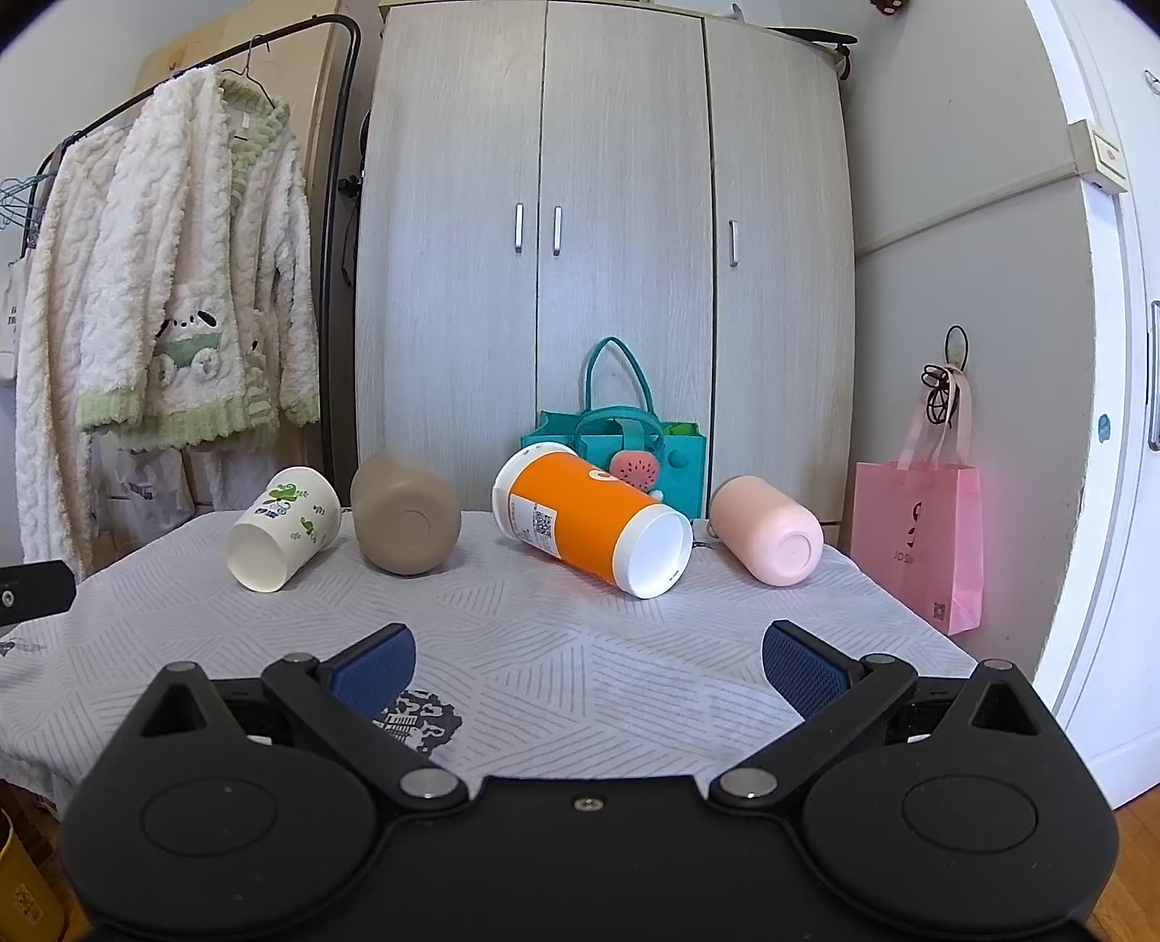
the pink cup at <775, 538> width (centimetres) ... 5.7
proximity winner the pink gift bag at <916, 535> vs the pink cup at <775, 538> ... pink cup
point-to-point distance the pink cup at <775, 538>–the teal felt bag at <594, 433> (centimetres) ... 58.7
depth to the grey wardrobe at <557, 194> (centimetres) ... 91.4
